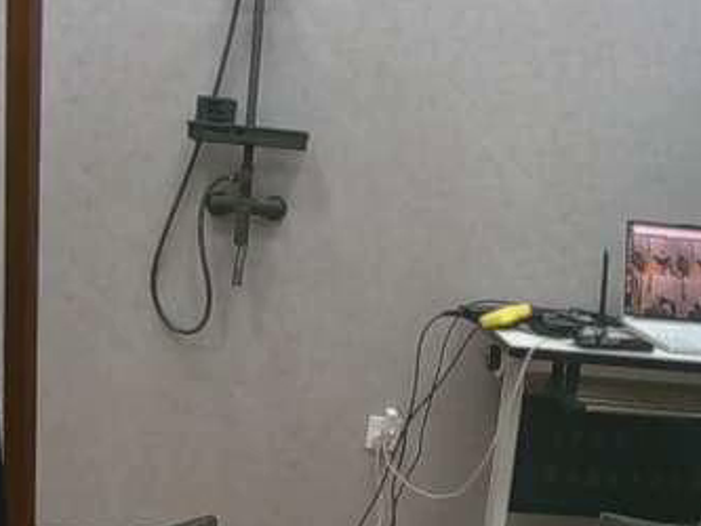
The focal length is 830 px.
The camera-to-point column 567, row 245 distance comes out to 6.8 feet.
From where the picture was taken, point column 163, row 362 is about 6.7 feet away.
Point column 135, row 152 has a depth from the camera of 6.6 feet.
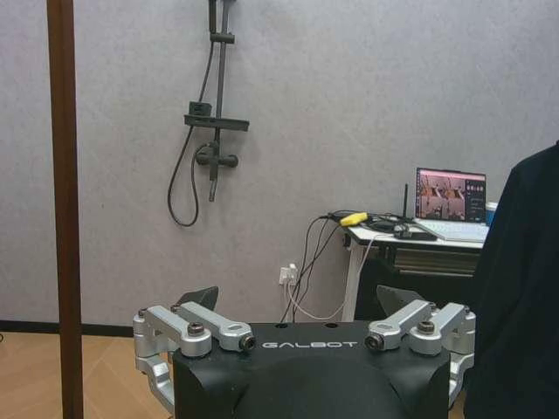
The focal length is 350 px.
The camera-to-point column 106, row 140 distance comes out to 5.1 feet.
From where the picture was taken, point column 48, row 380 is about 4.5 feet away.
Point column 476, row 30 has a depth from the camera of 5.1 feet.
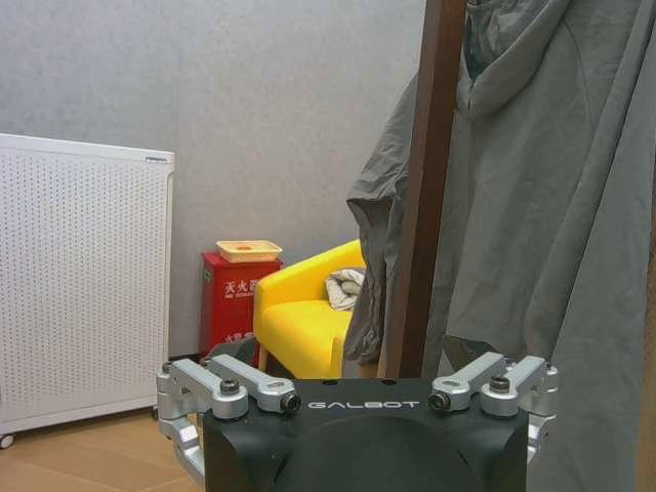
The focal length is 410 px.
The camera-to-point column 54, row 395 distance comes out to 4.8 feet.
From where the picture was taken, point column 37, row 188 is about 4.3 feet away.
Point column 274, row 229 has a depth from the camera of 7.1 feet.
